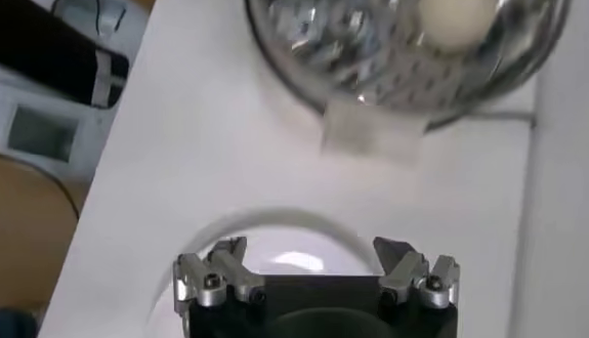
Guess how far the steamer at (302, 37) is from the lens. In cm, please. It's roughly 33.6 centimeters from the lens.
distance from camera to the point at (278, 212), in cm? Estimated at 45.5 centimeters.
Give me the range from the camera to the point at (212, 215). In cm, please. Estimated at 44.5 centimeters.
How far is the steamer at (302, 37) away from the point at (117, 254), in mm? Around 341 millimeters, point to point.
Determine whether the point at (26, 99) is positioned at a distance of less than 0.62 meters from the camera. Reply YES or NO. NO.
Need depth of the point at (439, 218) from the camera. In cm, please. Looks like 48.0 centimeters.
